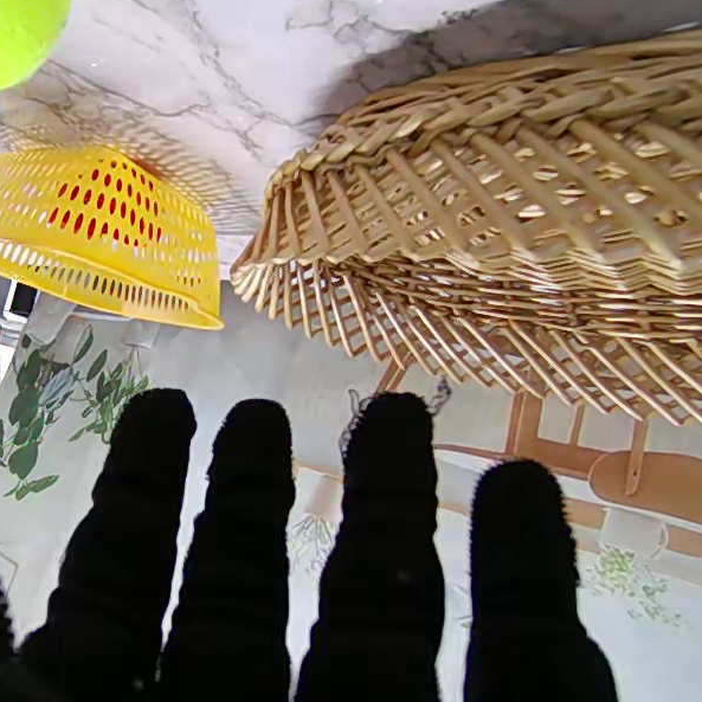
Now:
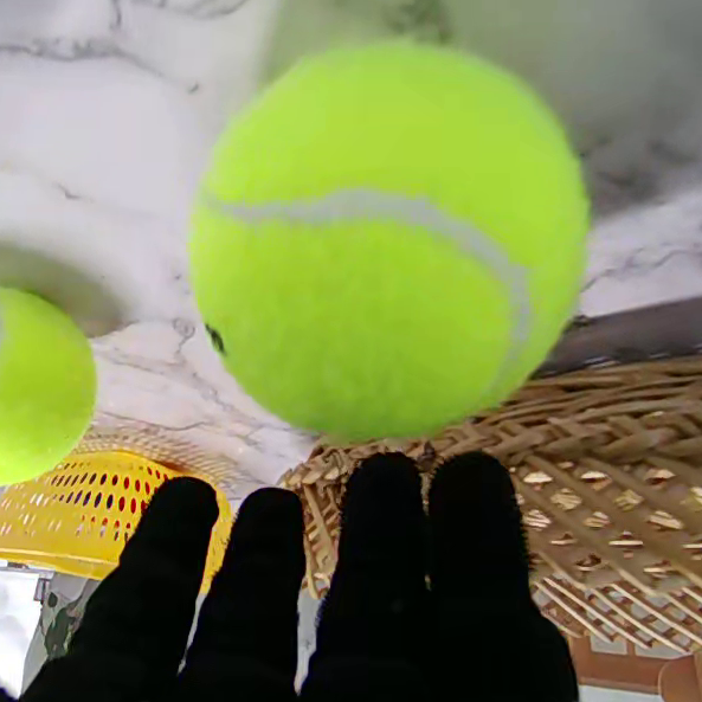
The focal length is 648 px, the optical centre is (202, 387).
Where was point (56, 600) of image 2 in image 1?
[29, 342]
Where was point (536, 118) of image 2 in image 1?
out of view
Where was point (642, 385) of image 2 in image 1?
out of view
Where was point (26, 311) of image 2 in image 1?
out of view
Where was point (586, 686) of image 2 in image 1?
hidden
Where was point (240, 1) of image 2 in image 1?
out of view
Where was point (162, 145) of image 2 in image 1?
out of view
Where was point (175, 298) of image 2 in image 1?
out of view
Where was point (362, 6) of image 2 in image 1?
out of view
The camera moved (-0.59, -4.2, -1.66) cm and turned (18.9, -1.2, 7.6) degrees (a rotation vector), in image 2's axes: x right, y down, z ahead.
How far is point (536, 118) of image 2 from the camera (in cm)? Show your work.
Same point in image 1: out of view, so can't triangulate
Depth by eye ≈ 8.9 cm
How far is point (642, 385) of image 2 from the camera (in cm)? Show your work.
Same point in image 1: out of view, so can't triangulate
Depth by eye ≈ 18.1 cm
